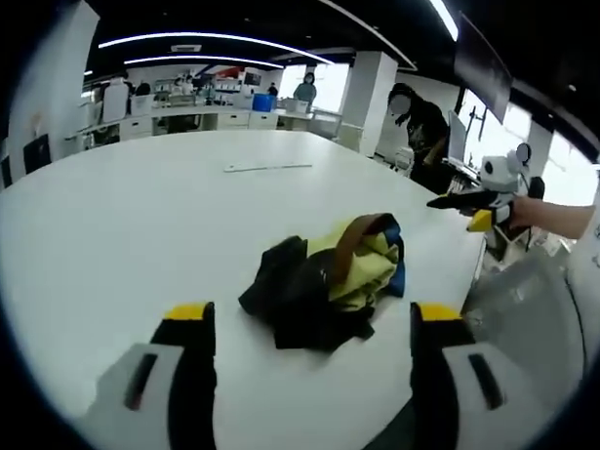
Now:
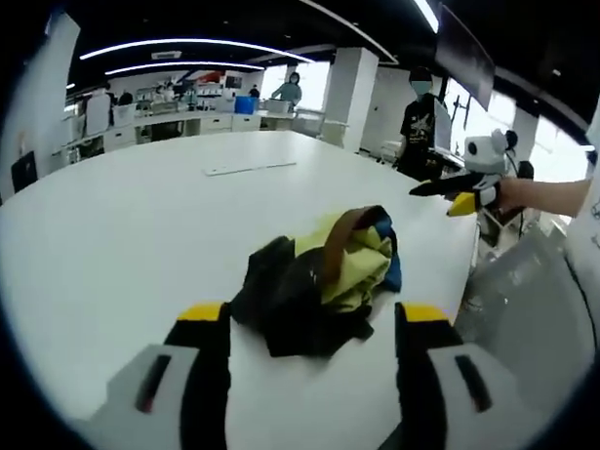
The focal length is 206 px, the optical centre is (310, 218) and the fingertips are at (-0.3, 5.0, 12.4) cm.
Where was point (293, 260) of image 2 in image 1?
[304, 259]
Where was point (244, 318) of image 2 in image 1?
[253, 310]
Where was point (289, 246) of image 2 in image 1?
[302, 245]
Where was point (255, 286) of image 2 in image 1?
[266, 282]
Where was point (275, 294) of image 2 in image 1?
[286, 290]
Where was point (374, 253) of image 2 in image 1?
[381, 258]
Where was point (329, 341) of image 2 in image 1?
[333, 337]
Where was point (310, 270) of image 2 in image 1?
[321, 269]
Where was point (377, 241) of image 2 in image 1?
[384, 247]
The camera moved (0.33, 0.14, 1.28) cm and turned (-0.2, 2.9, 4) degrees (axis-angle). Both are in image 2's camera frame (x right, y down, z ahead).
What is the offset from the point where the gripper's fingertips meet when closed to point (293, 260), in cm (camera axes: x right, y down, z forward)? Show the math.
In image 1: (304, 259)
Lens distortion: small
Without the rotation = (304, 259) rotated by (0.2, -2.9, -4) degrees = (296, 259)
Disparity in x = 296 - 293 = 3 px, too small to triangulate
Estimated depth ≈ 20.3 cm
Right of the camera = (x - centre x) * depth / focal length = (293 - 310) * 20.3 / 206 = -1.7 cm
Down from the camera = (y - centre y) * depth / focal length = (260 - 218) * 20.3 / 206 = 4.1 cm
Offset = (right, down, depth) - fingertips = (-1.7, 4.1, 20.3) - (-0.3, 5.0, 12.4) = (-1.4, -0.9, 7.9) cm
Is that point where the fingertips would close? no
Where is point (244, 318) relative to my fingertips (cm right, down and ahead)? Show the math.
In image 1: (253, 310)
Lens distortion: too large to triangulate
Estimated depth ≈ 17.3 cm
Right of the camera ≈ -6.3 cm
Down from the camera ≈ 9.6 cm
Offset = (right, down, depth) - fingertips = (-6.3, 9.6, 17.3) - (-0.3, 5.0, 12.4) = (-6.0, 4.6, 4.9) cm
Is that point where the fingertips would close? no
